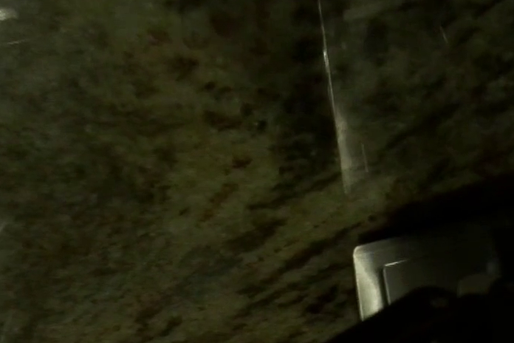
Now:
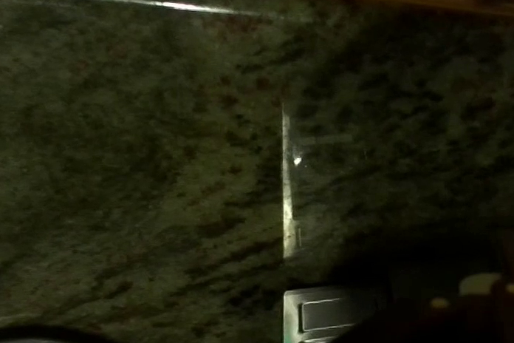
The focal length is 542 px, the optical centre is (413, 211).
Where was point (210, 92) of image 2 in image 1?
[146, 59]
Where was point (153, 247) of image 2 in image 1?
[183, 276]
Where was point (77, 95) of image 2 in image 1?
out of view
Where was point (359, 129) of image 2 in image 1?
[408, 54]
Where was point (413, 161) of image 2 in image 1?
[511, 80]
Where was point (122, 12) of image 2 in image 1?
out of view
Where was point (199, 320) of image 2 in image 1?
[280, 334]
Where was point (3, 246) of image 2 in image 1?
[9, 314]
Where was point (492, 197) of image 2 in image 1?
out of view
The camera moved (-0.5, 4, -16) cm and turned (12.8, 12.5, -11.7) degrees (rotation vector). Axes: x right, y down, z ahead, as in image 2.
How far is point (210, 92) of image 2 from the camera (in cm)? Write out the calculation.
Same point in image 1: (146, 59)
Lens distortion: small
With the camera's turn undone = (146, 59) rotated by (-12.8, -12.5, 11.7) degrees = (28, 105)
Disparity in x = 28 - 210 = -182 px
Pixels from centre = 28 - 413 = -385 px
Depth = (focal length * move right - pixels from centre * move ahead) / disparity = (542 * (-0.5) - (-385) * (-16)) / (-182) = (-271 - 6160) / (-182) = -6431 / (-182) = 35.3 cm
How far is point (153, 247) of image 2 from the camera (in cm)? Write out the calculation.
Same point in image 1: (183, 276)
Lens distortion: small
With the camera's turn undone = (183, 276) rotated by (-12.8, -12.5, 11.7) degrees = (-13, 350)
Disparity in x = -13 - 153 = -166 px
Pixels from centre = -13 - 413 = -426 px
Depth = (focal length * move right - pixels from centre * move ahead) / disparity = (542 * (-0.5) - (-426) * (-16)) / (-166) = (-271 - 6816) / (-166) = -7087 / (-166) = 42.7 cm
